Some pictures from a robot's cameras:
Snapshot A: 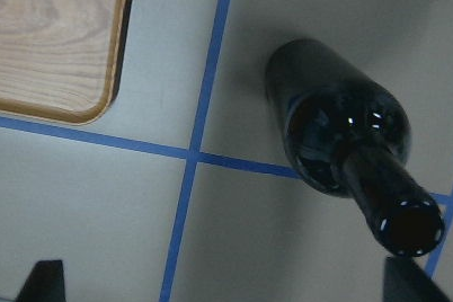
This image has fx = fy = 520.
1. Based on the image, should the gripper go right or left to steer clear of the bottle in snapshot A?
left
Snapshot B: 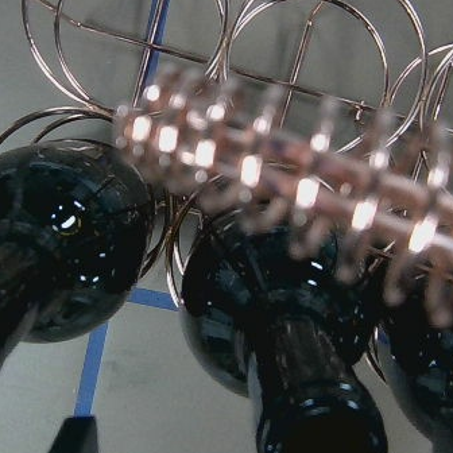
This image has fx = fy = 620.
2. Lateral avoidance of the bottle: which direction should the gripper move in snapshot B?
right
